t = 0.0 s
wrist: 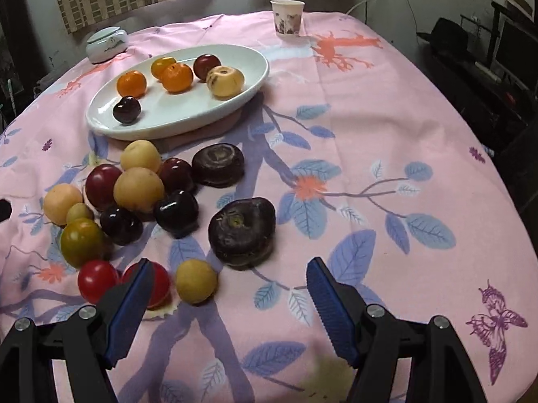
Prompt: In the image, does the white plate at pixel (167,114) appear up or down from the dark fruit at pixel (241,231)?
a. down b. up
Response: b.

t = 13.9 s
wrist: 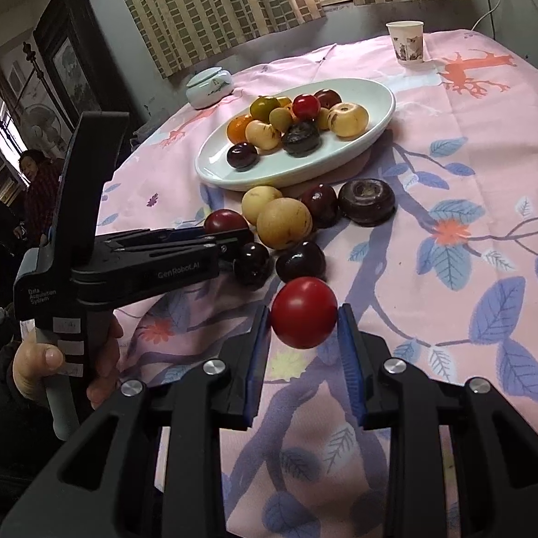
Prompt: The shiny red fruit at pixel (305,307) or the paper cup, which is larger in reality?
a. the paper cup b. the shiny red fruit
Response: a.

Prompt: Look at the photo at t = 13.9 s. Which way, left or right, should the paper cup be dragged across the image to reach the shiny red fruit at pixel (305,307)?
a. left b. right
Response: a.

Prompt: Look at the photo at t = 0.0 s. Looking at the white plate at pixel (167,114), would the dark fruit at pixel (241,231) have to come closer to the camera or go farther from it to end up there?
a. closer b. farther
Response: b.

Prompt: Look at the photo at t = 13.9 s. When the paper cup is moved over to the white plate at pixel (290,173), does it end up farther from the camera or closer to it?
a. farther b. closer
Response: b.

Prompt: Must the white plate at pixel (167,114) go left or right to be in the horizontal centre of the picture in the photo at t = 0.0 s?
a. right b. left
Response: a.

